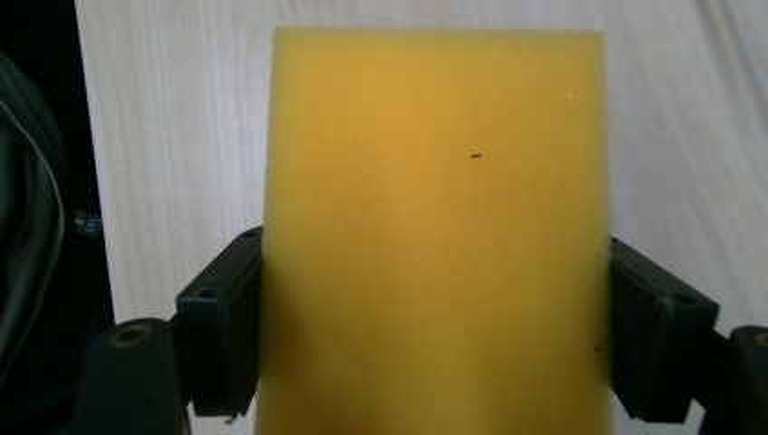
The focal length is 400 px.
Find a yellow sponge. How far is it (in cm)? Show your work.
Location: (435, 285)
Opposite edges: (265, 232), (605, 232)
Size in pixels = 605 − 265 = 340 px
Actual size ≈ 6.5 cm
Depth = focal length × actual size ÷ size in pixels = 400 × 6.5 ÷ 340 = 7.6 cm
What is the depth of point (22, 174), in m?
0.234
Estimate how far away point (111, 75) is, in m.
0.146
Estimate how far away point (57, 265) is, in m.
0.242
